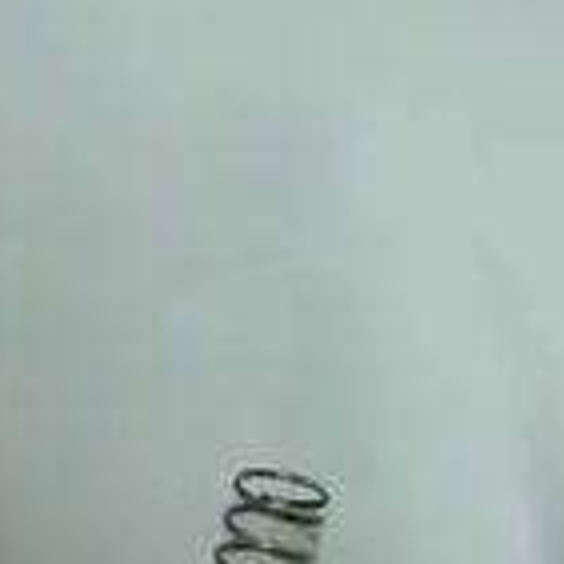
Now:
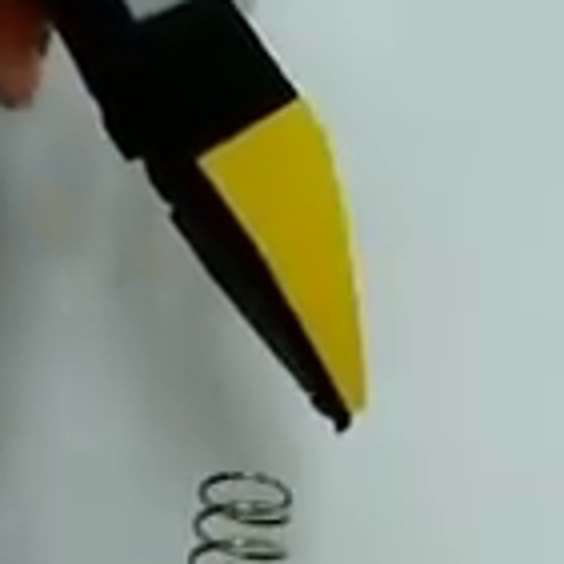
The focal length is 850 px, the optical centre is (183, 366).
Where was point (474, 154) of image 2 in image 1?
[270, 95]
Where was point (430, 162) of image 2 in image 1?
[208, 113]
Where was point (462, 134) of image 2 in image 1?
[252, 70]
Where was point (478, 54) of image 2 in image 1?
out of view
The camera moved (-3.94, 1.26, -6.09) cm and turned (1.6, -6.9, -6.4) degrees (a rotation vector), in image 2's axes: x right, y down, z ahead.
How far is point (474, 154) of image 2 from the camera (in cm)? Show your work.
Same point in image 1: (270, 95)
Lens distortion: too large to triangulate
Depth ≈ 23.1 cm
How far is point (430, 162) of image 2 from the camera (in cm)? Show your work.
Same point in image 1: (208, 113)
Lens distortion: too large to triangulate
Depth ≈ 23.2 cm
